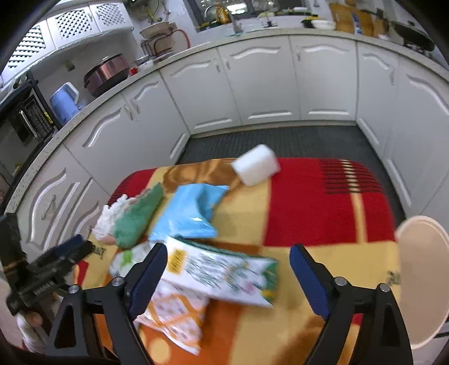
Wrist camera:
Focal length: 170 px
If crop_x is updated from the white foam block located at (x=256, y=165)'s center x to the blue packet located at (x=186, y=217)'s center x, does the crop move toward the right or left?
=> left
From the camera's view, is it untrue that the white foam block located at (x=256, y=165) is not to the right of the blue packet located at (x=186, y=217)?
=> yes
